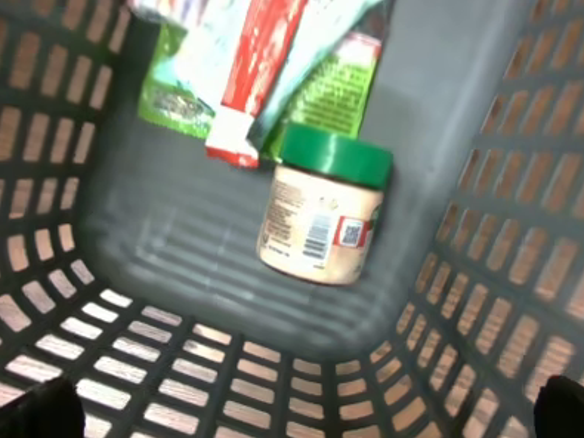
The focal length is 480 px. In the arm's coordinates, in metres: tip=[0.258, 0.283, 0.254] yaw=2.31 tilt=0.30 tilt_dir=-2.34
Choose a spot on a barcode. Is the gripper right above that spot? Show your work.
Barcode: pixel (318, 236)
Spot straight below the gripper: (316, 244)
Error right in the image ≈ 0.001 m
Error up in the image ≈ 0.006 m
Image right, in the arm's axes = (cos(yaw), sin(yaw)) = (cos(2.31), sin(2.31)) = (-0.674, 0.739)
Image up, in the arm's axes = (-sin(yaw), cos(yaw)) = (-0.739, -0.674)
Move = error right × image right + error up × image up = 0.001 × (-0.674, 0.739) + 0.006 × (-0.739, -0.674) = (-0.005, -0.003) m
New position = tip + move = (0.258, 0.283) + (-0.005, -0.003) = (0.253, 0.280) m
Length of the move = √((-0.005)² + (-0.003)²) = 0.006 m
Lined up (within 0.02 m)? 0.006 < 0.02, so yes
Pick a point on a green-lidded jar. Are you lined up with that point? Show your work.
Green-lidded jar: pixel (334, 169)
Spot straight below the gripper: (316, 244)
Error right in the image ≈ 0.009 m
Error up in the image ≈ 0.041 m
Image right, in the arm's axes = (cos(yaw), sin(yaw)) = (cos(2.31), sin(2.31)) = (-0.674, 0.739)
Image up, in the arm's axes = (-sin(yaw), cos(yaw)) = (-0.739, -0.674)
Move = error right × image right + error up × image up = 0.009 × (-0.674, 0.739) + 0.041 × (-0.739, -0.674) = (-0.036, -0.021) m
New position = tip + move = (0.258, 0.283) + (-0.036, -0.021) = (0.222, 0.262) m
Length of the move = √((-0.036)² + (-0.021)²) = 0.042 m
Lined up (within 0.02 m)? 0.042 ≥ 0.02, so no
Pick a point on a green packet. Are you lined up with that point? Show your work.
Green packet: pixel (328, 102)
Spot straight below the gripper: (316, 244)
Error right in the image ≈ 0.006 m
Error up in the image ≈ 0.082 m
Image right, in the arm's axes = (cos(yaw), sin(yaw)) = (cos(2.31), sin(2.31)) = (-0.674, 0.739)
Image up, in the arm's axes = (-sin(yaw), cos(yaw)) = (-0.739, -0.674)
Move = error right × image right + error up × image up = 0.006 × (-0.674, 0.739) + 0.082 × (-0.739, -0.674) = (-0.065, -0.051) m
New position = tip + move = (0.258, 0.283) + (-0.065, -0.051) = (0.193, 0.232) m
Length of the move = √((-0.065)² + (-0.051)²) = 0.083 m
Lined up (within 0.02 m)? 0.083 ≥ 0.02, so no
